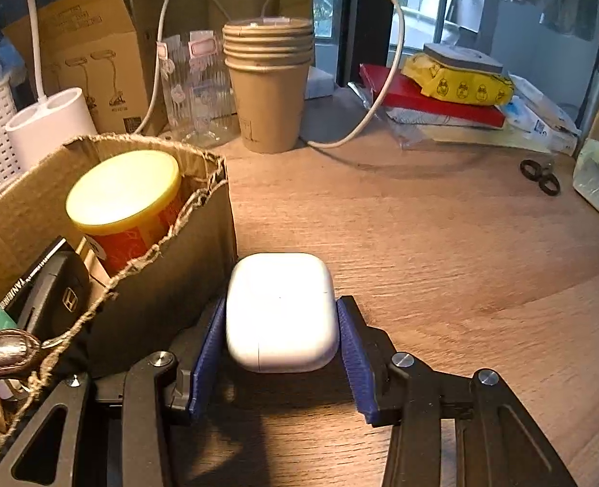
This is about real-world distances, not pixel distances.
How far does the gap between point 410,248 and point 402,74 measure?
0.263 m

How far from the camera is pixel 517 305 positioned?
0.157m

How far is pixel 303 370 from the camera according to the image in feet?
0.343

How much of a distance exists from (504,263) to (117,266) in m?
0.240

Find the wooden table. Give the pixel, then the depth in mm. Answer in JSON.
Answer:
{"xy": [454, 247], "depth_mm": 191}

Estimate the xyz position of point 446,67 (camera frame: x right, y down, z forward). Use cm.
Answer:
(16.5, -18.7, 25.6)

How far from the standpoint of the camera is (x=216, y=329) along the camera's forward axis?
0.327ft

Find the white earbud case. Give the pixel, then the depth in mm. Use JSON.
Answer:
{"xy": [283, 312], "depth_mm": 108}

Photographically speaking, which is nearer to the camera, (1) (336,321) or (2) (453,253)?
(1) (336,321)

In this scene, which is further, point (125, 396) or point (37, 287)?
point (37, 287)

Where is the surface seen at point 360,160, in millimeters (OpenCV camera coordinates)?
(55, -73, 255)

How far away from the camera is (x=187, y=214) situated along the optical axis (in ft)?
0.333

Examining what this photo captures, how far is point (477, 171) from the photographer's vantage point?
254 millimetres

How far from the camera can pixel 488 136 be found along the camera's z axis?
0.962 ft

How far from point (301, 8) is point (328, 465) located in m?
0.422

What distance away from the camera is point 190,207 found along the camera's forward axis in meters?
0.104

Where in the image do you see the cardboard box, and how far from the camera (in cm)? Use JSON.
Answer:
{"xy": [188, 276], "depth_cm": 11.7}

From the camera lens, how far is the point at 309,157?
252 mm

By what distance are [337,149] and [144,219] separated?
20.1 cm

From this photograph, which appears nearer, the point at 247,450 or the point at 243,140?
the point at 247,450
